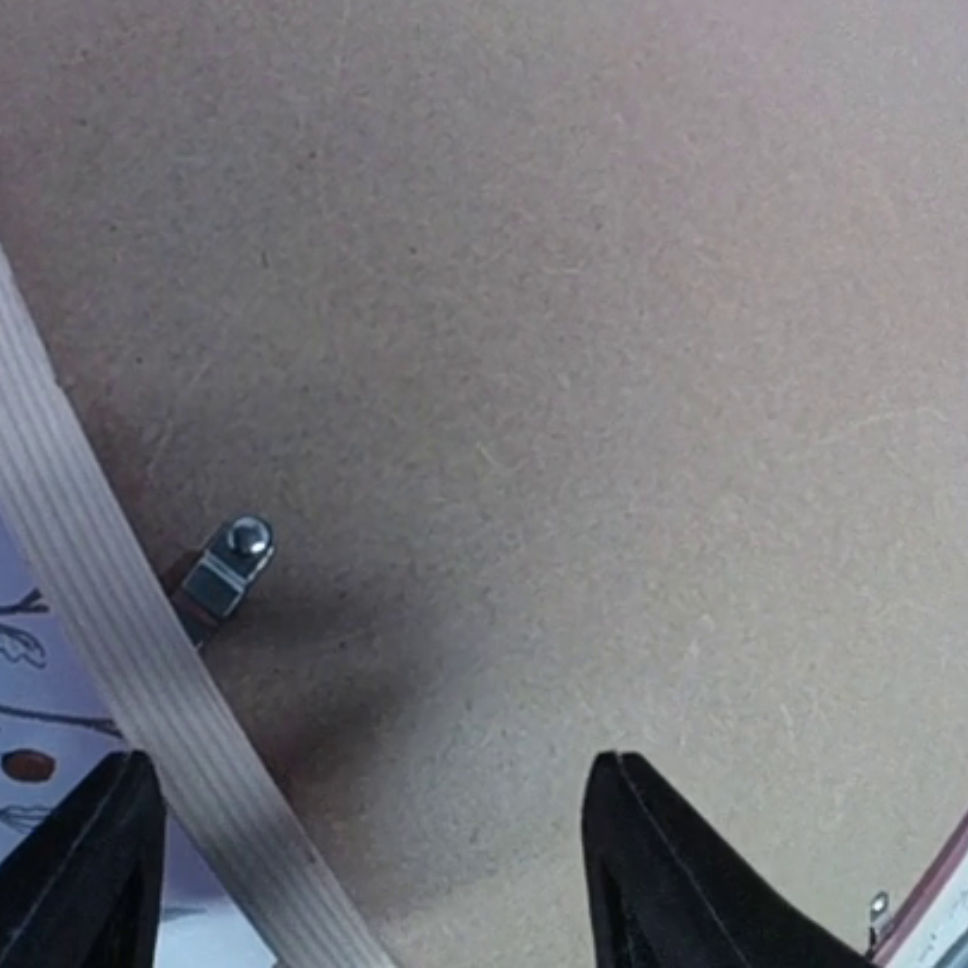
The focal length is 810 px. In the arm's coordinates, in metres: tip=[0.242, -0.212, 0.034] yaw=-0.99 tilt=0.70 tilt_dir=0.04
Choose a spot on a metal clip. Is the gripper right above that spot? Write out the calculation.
Metal clip: at (218, 585)
Going straight down, the gripper lands at: (304, 738)
Error right in the image ≈ -0.013 m
Error up in the image ≈ 0.025 m
Image right, in the arm's axes = (cos(yaw), sin(yaw)) = (cos(-0.99), sin(-0.99)) = (0.549, -0.836)
Image up, in the arm's axes = (-sin(yaw), cos(yaw)) = (0.836, 0.549)
Move = error right × image right + error up × image up = -0.013 × (0.549, -0.836) + 0.025 × (0.836, 0.549) = (0.014, 0.025) m
Target = tip + move = (0.242, -0.212) + (0.014, 0.025) = (0.256, -0.187) m
Distance to move = √(0.014² + 0.025²) = 0.029 m
Lined up (within 0.02 m)? 0.029 ≥ 0.02, so no
